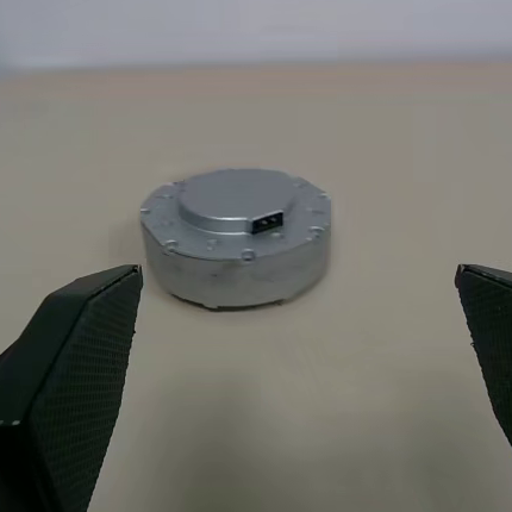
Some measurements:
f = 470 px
Measured point to point, the round grey metal motor assembly at <238, 238> and the small dark socket at <269, 222> are 0.015 metres apart.
The span of the round grey metal motor assembly from edge to edge is 0.079 metres.
Judging by eye, the round grey metal motor assembly is 0.190 metres from the camera.
